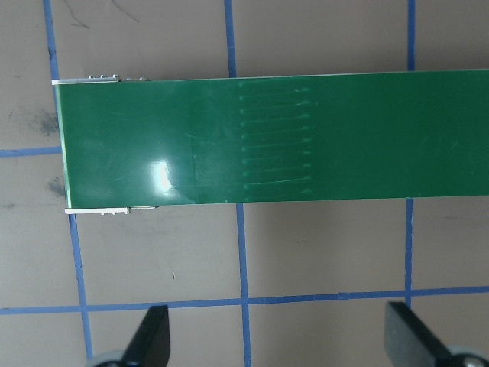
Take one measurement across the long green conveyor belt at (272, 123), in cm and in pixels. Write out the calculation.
True size ≈ 14.6 cm
Edge pixels: (271, 77), (275, 200)
Size in pixels = √((275 - 271)² + (200 - 77)²) = 123 px
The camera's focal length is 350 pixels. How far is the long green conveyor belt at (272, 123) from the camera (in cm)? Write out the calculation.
Distance from the camera = focal length · true size / size in pixels = 350 · 14.6 / 123 = 41.5 cm
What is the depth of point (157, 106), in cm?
41.7
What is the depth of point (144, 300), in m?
0.523
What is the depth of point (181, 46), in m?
0.475
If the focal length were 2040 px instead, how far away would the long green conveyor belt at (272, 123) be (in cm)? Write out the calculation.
Distance from the camera = focal length · true size / size in pixels = 2040 · 14.6 / 123 = 242.1 cm
